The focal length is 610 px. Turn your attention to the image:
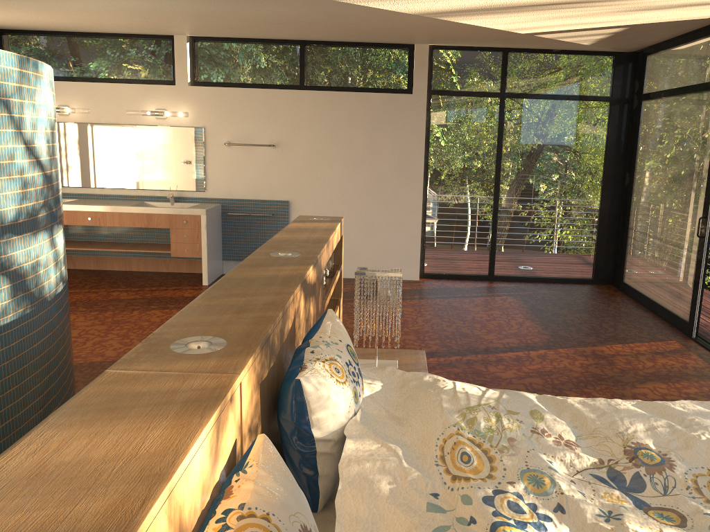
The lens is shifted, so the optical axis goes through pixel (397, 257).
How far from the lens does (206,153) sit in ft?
21.2

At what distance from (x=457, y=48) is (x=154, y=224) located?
3.55 m

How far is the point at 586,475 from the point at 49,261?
1868mm

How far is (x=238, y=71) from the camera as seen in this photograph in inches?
251

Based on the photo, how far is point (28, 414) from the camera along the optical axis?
6.40 feet

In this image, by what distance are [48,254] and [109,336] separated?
8.88 ft

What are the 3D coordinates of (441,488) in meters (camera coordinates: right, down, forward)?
(0.11, 0.61, 1.61)

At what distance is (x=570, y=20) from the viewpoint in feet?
12.3

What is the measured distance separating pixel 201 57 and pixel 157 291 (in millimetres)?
2463

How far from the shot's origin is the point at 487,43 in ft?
18.7

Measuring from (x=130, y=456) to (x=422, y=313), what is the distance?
4.47m

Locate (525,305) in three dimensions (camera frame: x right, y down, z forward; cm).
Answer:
(122, 46, 586)

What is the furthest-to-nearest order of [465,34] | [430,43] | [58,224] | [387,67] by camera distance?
[387,67] → [430,43] → [465,34] → [58,224]

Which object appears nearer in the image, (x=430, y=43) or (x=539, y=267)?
(x=430, y=43)

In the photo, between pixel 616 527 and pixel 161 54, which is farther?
pixel 161 54

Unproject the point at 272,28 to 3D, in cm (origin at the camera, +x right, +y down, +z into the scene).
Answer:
(-93, -169, 454)

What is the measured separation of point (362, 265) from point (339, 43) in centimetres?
234

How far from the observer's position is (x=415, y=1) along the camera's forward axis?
2.68 meters

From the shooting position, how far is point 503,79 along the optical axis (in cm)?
642

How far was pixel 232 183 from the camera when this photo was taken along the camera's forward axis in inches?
256

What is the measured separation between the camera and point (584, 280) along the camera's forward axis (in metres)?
6.83

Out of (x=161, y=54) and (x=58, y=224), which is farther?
(x=161, y=54)

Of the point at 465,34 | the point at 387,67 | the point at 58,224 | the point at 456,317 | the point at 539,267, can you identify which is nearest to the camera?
the point at 58,224
